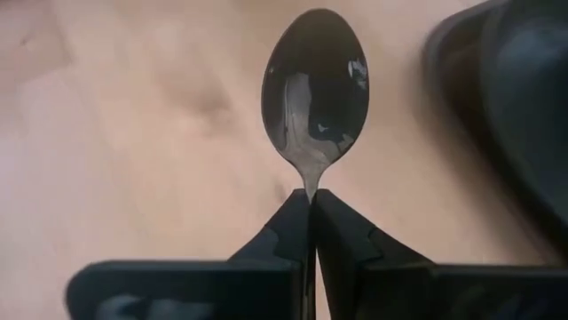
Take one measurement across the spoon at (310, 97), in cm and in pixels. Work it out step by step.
Physical size ~ 4.3 cm
Endpoints: (267, 66), (359, 133)
Size in pixels = sqrt((359 - 267)**2 + (133 - 66)**2) = 114 px
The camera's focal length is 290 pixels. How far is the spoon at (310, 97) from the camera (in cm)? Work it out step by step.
Distance from the camera = focal length * physical size / size in pixels = 290 * 4.3 / 114 = 10.9 cm
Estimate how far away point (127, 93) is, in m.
0.23
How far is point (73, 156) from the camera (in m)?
0.21
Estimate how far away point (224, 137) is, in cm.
22.0
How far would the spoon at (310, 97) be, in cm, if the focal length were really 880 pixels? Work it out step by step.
Distance from the camera = focal length * physical size / size in pixels = 880 * 4.3 / 114 = 33.2 cm
